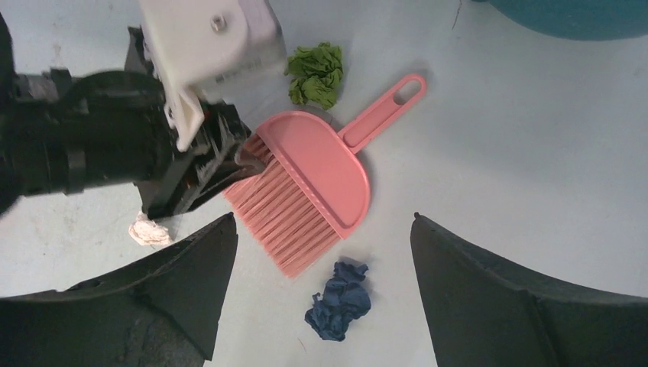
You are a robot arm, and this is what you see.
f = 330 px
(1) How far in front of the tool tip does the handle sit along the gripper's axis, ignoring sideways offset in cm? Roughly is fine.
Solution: 14cm forward.
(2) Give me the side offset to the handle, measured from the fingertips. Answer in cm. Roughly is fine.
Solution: 6cm to the right, more or less.
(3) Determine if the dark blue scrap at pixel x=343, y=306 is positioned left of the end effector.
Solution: No.
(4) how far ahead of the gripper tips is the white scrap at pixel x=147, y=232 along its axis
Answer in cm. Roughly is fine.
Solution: The white scrap at pixel x=147, y=232: 8cm.
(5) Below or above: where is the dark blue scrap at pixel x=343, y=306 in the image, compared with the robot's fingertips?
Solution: In the image, the dark blue scrap at pixel x=343, y=306 is below the robot's fingertips.
